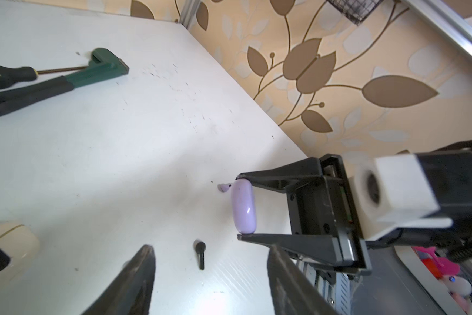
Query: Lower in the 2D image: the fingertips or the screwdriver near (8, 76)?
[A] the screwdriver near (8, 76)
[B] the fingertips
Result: B
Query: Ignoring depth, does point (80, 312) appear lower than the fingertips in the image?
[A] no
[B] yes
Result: B
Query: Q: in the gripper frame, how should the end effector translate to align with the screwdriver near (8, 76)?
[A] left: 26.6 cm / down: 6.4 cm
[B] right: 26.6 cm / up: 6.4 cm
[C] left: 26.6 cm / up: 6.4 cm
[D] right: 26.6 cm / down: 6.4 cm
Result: C
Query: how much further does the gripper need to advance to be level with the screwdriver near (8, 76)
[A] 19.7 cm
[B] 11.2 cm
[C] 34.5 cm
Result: A
